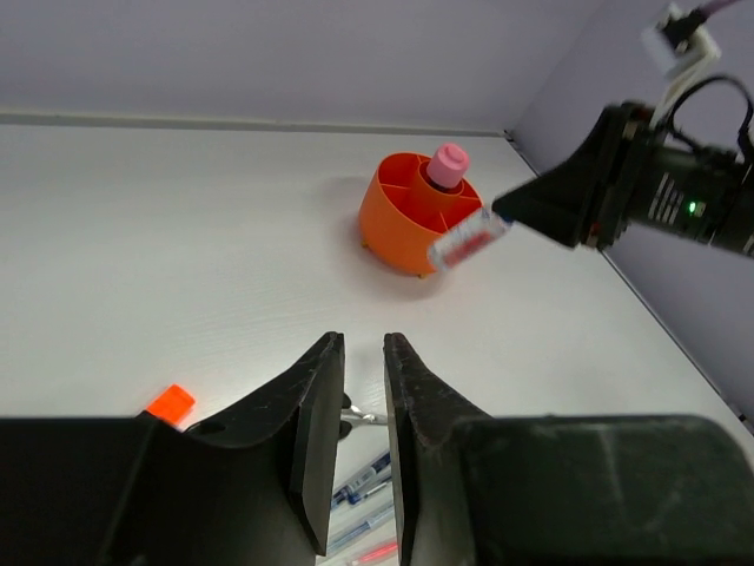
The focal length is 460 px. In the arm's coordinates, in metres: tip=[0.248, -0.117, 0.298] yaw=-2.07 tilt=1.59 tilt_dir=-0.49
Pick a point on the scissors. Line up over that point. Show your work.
Scissors: at (351, 415)
Where the gripper would land: (238, 537)
Gap right in the image ≈ 0.088 m
Gap up in the image ≈ 0.117 m
Image right, in the arm's axes = (cos(yaw), sin(yaw)) = (cos(-2.07), sin(-2.07)) = (-0.479, -0.878)
Image up, in the arm's axes = (-sin(yaw), cos(yaw)) = (0.878, -0.479)
Move = gap right × image right + gap up × image up = 0.088 × (-0.479, -0.878) + 0.117 × (0.878, -0.479) = (0.061, -0.133) m
Target = tip + move = (0.248, -0.117) + (0.061, -0.133) = (0.309, -0.250) m
Distance to move = √(0.061² + (-0.133)²) = 0.146 m
Lined up before the move (within 0.02 m)? 0.146 ≥ 0.02, so no
